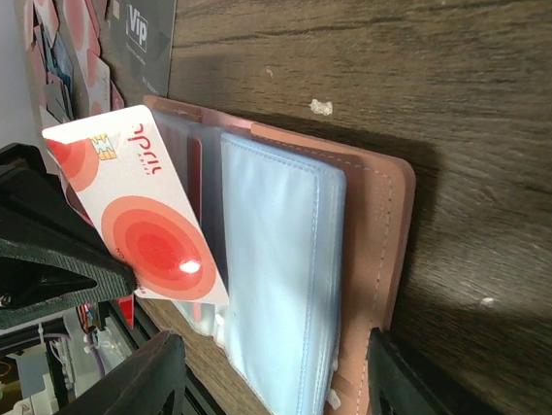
i need the depth for pixel (146, 190)
(in millimeters) Digits only.

142

What is the true 3D distance from the black VIP card at (146, 31) to pixel (181, 109), in millimeters? Digits only.

54

Please report how much more distance separates the camera from the black VIP card at (146, 31) than from pixel (217, 130). (in millimeters) Digits only.

52

